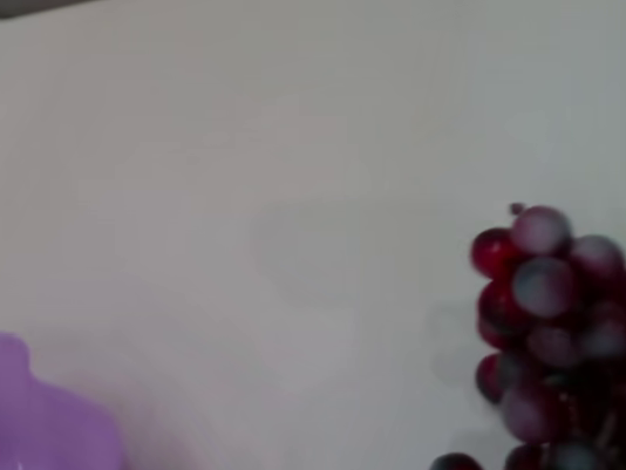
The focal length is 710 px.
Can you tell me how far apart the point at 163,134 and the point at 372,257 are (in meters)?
0.192

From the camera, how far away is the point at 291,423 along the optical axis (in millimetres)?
307

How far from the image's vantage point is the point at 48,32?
0.586 metres

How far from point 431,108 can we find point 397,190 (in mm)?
61

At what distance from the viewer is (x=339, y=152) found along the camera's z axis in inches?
15.79

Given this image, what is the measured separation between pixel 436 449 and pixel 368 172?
0.160m

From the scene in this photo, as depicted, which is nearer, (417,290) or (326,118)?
(417,290)

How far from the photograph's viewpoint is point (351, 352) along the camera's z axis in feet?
1.043

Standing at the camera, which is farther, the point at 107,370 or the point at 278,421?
the point at 107,370

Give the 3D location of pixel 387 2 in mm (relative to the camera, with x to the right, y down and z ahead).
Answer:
(49, -152, 467)

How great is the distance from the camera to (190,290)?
375 millimetres

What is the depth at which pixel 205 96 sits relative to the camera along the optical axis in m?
0.479

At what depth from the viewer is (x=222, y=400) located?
32.6 cm

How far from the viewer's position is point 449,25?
1.430ft

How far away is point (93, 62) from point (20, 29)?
0.334 feet

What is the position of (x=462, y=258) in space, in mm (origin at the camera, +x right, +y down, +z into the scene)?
(70, 11, 328)

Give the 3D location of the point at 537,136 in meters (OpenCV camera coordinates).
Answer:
(0.114, -0.050, 0.359)

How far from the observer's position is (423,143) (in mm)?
383

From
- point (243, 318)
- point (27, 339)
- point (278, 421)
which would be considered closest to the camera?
point (278, 421)

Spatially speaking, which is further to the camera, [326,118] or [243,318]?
[326,118]

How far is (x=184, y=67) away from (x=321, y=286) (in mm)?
233

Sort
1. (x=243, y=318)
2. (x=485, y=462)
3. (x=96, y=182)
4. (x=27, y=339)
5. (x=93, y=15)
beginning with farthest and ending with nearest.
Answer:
(x=93, y=15), (x=96, y=182), (x=27, y=339), (x=243, y=318), (x=485, y=462)

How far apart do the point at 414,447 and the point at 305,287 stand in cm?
10.0
